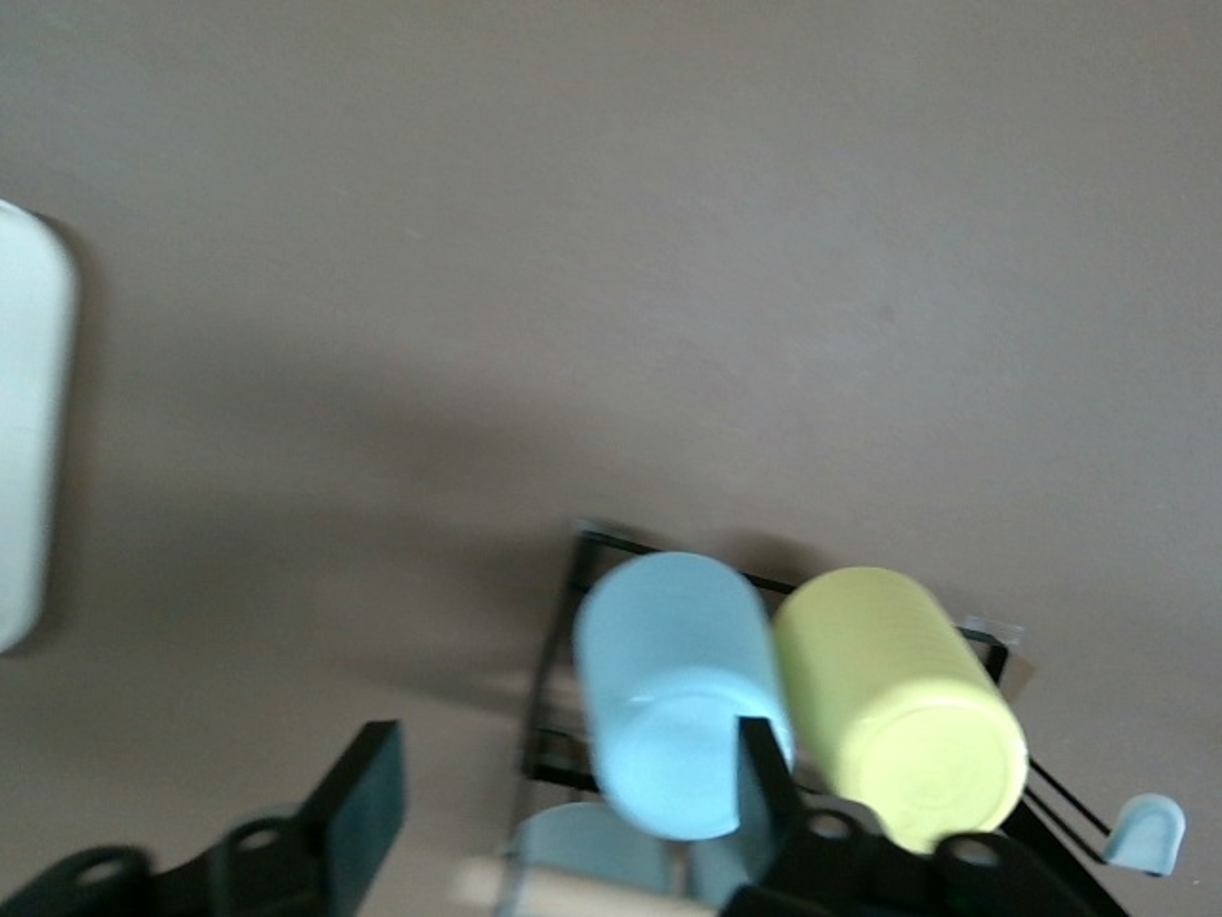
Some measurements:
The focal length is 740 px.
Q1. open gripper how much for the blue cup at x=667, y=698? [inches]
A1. around 2.4 in

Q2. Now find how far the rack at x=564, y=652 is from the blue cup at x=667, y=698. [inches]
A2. around 6.6 in

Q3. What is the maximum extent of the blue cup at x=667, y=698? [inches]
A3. around 3.9 in

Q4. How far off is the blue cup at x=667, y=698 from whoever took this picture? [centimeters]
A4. around 21.8 cm

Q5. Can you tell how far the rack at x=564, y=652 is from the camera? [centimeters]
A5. around 37.8 cm

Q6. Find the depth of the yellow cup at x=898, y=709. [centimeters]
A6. around 22.0 cm

